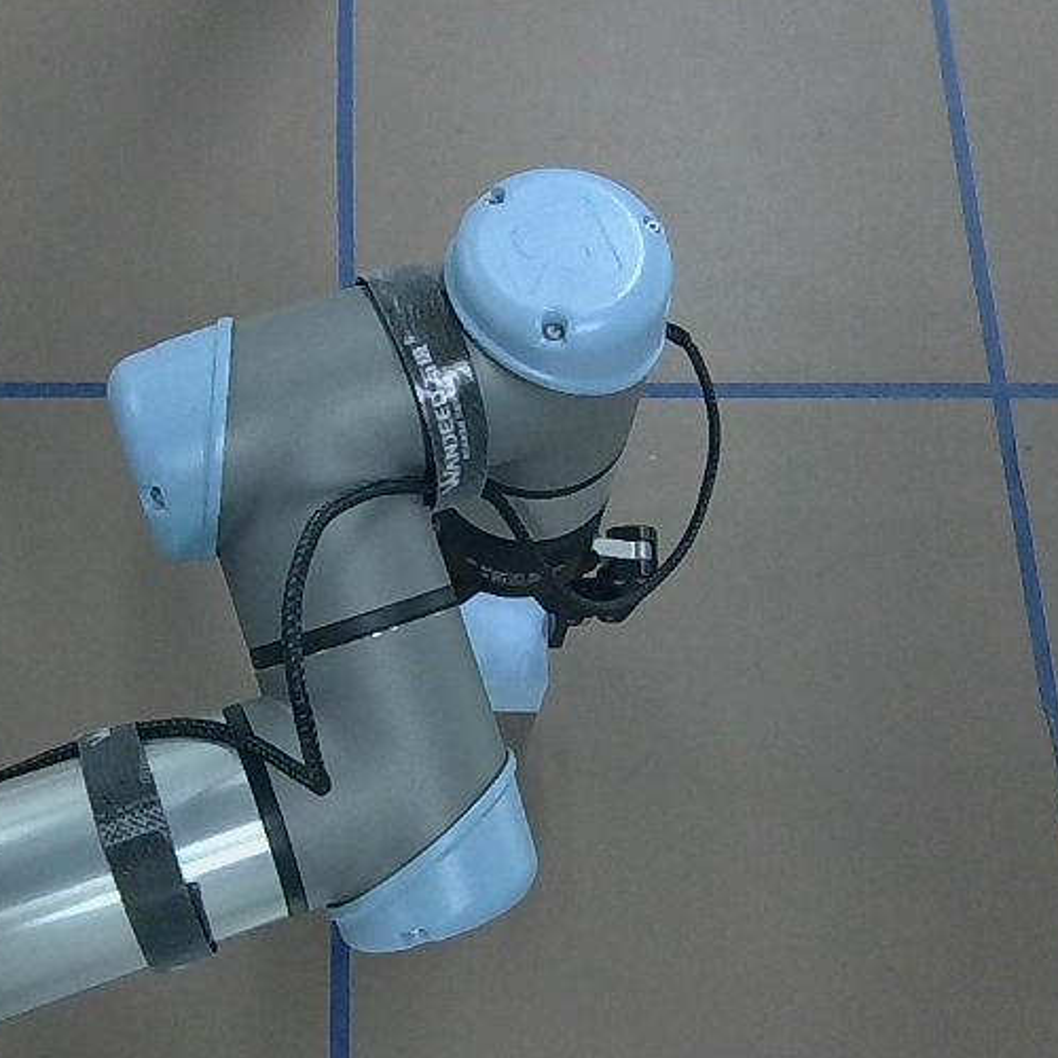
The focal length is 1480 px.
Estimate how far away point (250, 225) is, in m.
0.938
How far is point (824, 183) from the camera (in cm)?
96.0
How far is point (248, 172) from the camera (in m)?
0.954
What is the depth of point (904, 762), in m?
0.822
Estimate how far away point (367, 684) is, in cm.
48.9
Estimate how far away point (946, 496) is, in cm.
88.0
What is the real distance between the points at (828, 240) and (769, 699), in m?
0.309
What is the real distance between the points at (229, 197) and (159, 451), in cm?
50.2
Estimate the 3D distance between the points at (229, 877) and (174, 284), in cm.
53.3
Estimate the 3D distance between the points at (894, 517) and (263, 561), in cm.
51.4
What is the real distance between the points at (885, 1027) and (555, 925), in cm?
17.8
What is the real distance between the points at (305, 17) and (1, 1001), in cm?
73.6
